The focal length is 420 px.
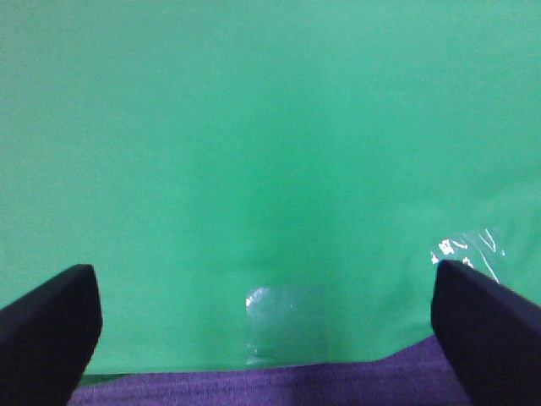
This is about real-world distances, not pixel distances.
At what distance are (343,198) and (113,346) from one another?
0.201 metres

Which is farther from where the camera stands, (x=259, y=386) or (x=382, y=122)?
(x=382, y=122)

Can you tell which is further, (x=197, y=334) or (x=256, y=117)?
(x=256, y=117)

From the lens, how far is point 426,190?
334mm

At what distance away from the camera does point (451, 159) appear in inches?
13.52

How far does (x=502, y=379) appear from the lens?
0.300 ft

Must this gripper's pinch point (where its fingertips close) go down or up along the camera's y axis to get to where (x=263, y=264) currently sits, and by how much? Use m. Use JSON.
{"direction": "down", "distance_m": 0.028}

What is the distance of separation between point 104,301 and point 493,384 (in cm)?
27.3

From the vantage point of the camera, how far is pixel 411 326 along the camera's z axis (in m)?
0.299

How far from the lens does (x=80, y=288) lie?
0.108 m

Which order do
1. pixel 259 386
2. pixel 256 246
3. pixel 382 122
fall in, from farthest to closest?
pixel 382 122 → pixel 256 246 → pixel 259 386

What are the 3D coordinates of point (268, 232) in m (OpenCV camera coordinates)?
(0.000, 0.037, 0.322)

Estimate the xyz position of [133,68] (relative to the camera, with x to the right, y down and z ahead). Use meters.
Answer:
(-0.120, -0.103, 0.372)

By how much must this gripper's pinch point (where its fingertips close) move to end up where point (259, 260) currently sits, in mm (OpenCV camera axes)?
(-7, 25, 194)

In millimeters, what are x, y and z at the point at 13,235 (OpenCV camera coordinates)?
(-195, 39, 322)

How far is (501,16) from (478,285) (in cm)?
38.1

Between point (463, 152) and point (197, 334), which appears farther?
point (463, 152)

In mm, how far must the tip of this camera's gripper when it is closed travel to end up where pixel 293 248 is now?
199

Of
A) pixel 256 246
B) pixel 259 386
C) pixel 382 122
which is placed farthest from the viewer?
pixel 382 122

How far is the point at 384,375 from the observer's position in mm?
290

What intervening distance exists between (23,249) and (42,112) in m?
0.116

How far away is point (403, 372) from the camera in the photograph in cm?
29.1

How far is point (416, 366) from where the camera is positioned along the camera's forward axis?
11.52 inches

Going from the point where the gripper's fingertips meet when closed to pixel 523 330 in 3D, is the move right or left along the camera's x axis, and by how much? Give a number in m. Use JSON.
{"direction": "right", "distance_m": 0.051}

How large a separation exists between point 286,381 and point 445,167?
0.206 meters

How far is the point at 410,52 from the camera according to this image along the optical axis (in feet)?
1.242

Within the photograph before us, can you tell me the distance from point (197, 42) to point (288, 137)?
125mm
